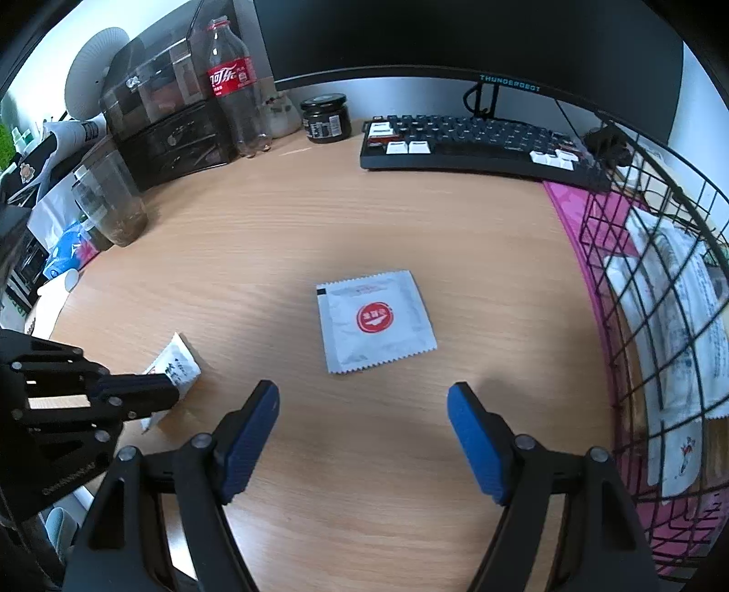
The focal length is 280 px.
Check whether the red round logo measures more than 2.2 in from side to side. Reply YES or NO.
NO
How far does the red round logo lie from the point of view of this shot? Tell me briefly.
About 6.8 in from the camera.
How far off is the black keyboard at [502, 146] from the red round logo at [376, 317]? Tell me briefly.
My estimate is 10.0 in.
What's the camera depth reading for the black keyboard? Tell me briefly.
Approximately 9.9 in.
